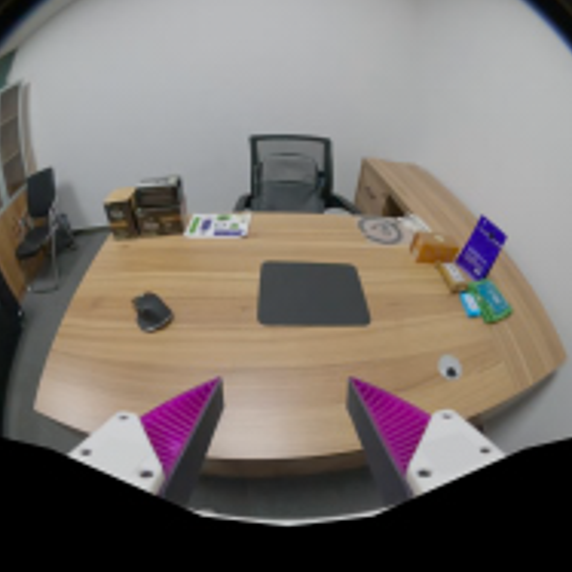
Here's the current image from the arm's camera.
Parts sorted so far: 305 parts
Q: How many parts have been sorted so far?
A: 305 parts
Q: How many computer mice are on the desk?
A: There is one computer mouse on the desk.
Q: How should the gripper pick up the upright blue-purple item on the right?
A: Grip it gently by its side edges and lift it straight up without knocking the small packages next to it.
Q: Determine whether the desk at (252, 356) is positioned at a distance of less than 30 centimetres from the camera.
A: No
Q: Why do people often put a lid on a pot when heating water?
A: The lid traps heat, so the water boils faster and uses less energy.
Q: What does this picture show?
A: It shows a wooden office desk with a mouse, a dark mat, boxes and small packages on it, chairs around it, and two gripper fingers with magenta pads in the foreground.
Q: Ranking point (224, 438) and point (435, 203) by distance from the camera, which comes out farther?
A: Point (435, 203)
